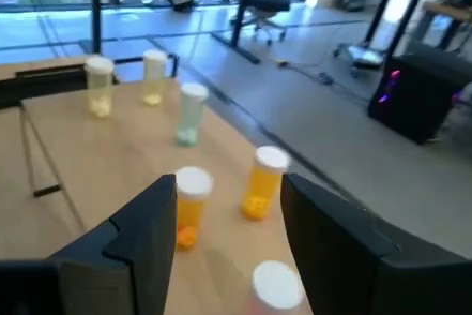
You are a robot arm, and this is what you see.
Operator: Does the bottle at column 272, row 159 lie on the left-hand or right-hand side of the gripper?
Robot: right
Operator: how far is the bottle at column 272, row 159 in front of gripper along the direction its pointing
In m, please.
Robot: 0.142 meters
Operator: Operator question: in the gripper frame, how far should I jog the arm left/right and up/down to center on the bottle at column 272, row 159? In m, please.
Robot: 0.043 meters right / 0.059 meters down
